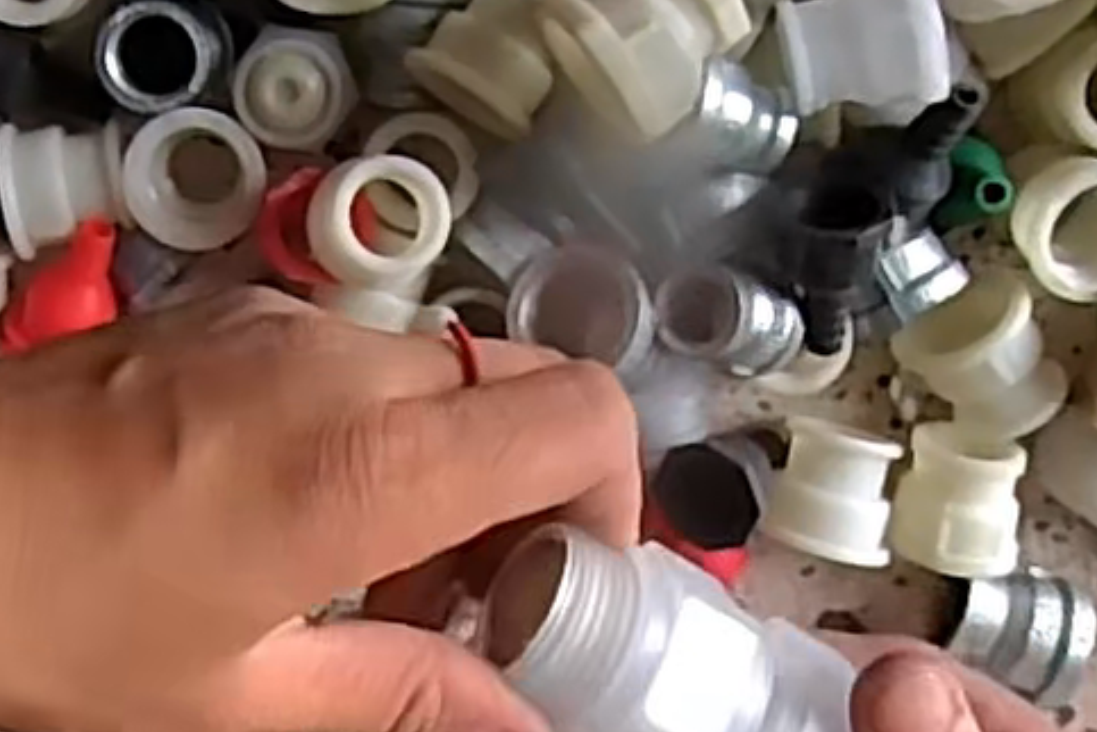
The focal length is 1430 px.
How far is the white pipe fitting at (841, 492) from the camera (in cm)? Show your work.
Opposite edges: (851, 428), (820, 560)
Physical span ≈ 4.3 cm
Apparent span = √((851 − 820)² + (560 − 428)²) = 136 px
Depth = focal length × physical span / apparent span = 1430 × 4.3 / 136 = 45.2 cm
